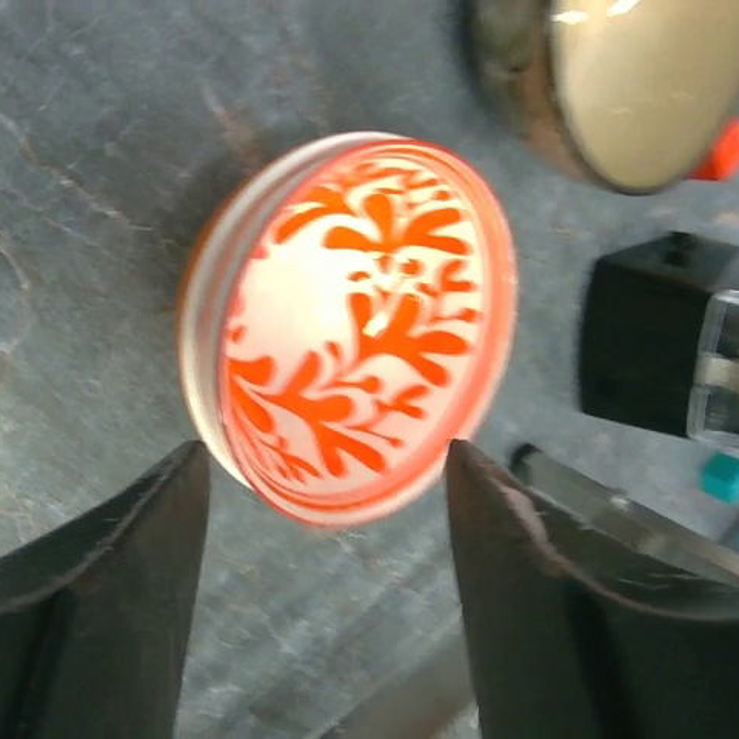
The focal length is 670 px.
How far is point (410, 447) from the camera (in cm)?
23.7
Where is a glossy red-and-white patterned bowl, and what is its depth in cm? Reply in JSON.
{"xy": [348, 296], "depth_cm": 23.9}
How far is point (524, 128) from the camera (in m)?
0.234
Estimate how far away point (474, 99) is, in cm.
27.6
